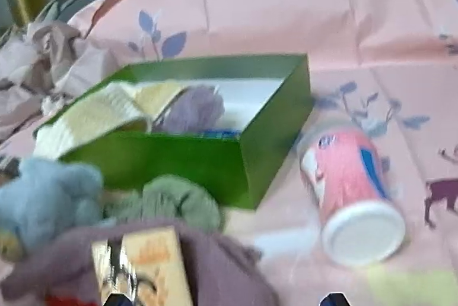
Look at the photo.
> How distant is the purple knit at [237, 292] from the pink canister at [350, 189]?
about 3.7 in
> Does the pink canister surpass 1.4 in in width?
yes
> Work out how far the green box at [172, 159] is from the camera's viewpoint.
about 11.9 in
